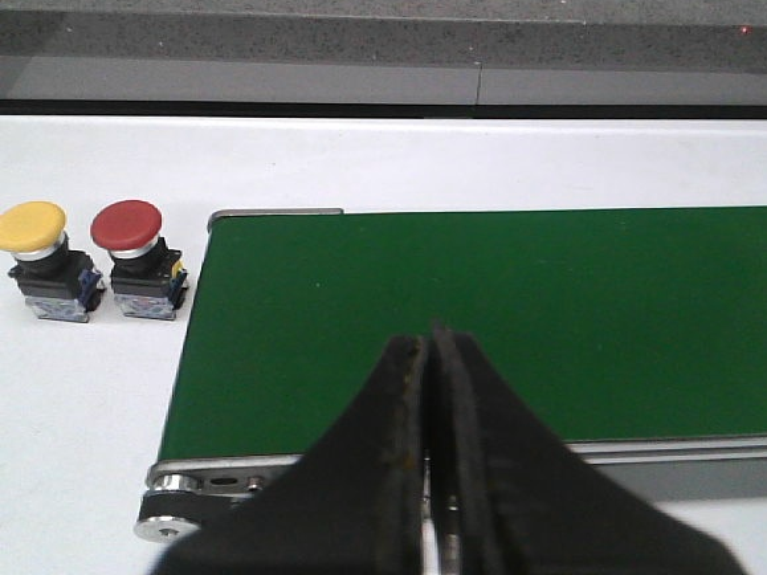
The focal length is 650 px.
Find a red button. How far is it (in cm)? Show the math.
Position in the image: (125, 224)
Endpoints: (92, 225), (160, 225)
Size in the image = 160 - 92 = 68 px
Actual size ≈ 3.8 cm
Depth = focal length * actual size / size in the image = 650 * 3.8 / 68 = 36.3 cm
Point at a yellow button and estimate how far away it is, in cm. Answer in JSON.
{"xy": [31, 224], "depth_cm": 37.2}
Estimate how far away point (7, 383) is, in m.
0.383
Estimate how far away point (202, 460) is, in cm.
28.4
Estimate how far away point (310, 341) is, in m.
0.330
